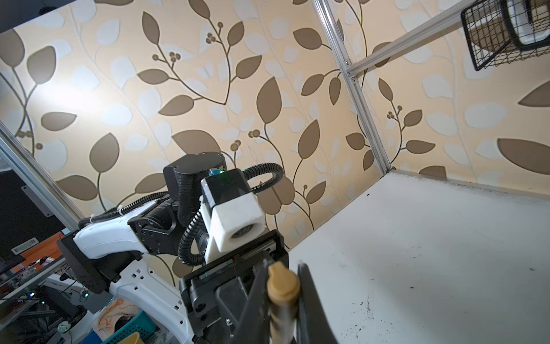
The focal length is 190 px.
Operator: What depth does the camera see the brown cap near x=283, y=282 at?
A: 7 centimetres
B: 4 centimetres
Robot: A
